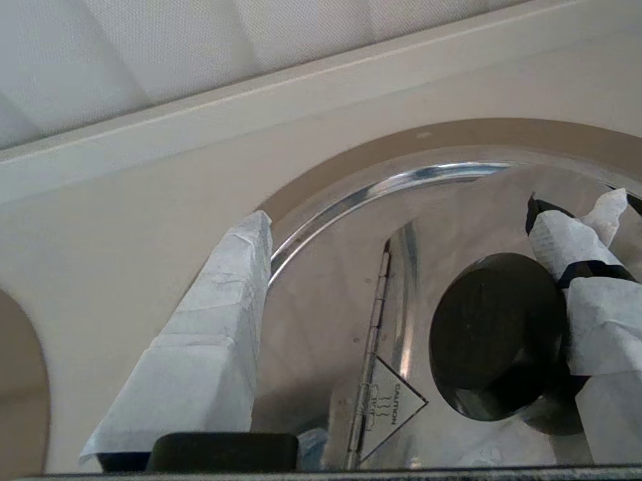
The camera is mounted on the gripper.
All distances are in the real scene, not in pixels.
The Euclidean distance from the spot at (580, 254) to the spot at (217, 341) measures 8 cm.
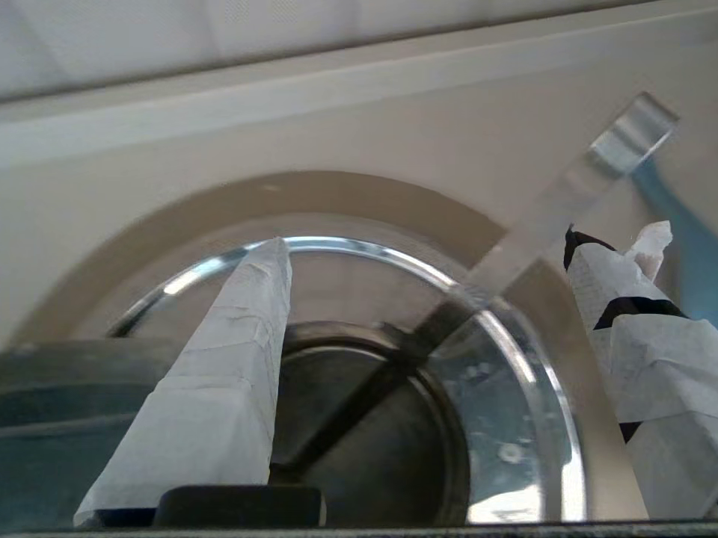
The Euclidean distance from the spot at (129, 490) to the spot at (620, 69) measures 36 cm.
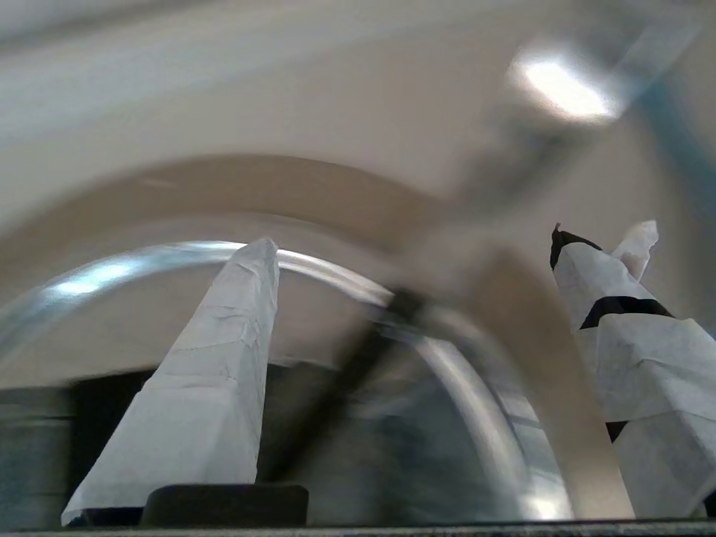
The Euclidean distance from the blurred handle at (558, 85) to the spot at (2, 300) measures 26 cm.
